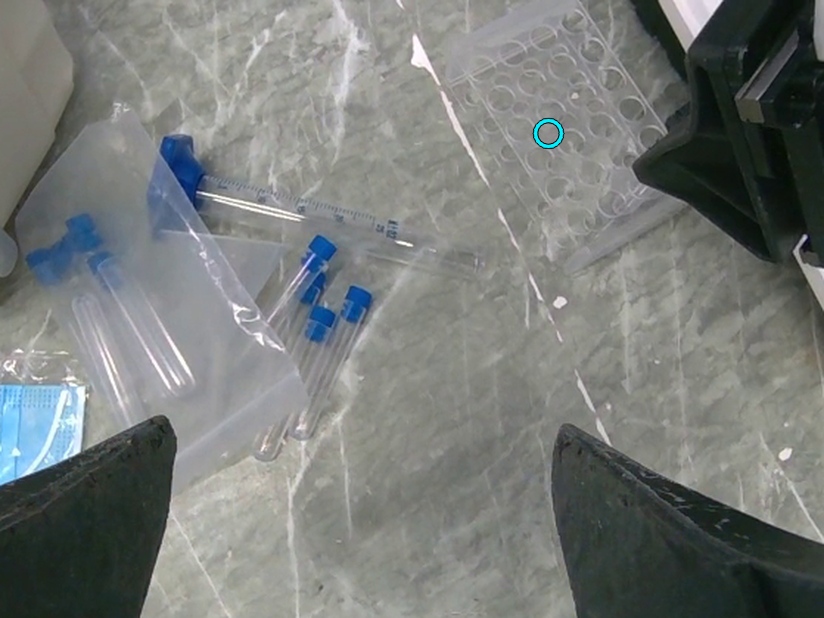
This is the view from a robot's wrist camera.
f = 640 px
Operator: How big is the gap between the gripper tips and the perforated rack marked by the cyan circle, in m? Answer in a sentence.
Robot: It measures 0.271 m.
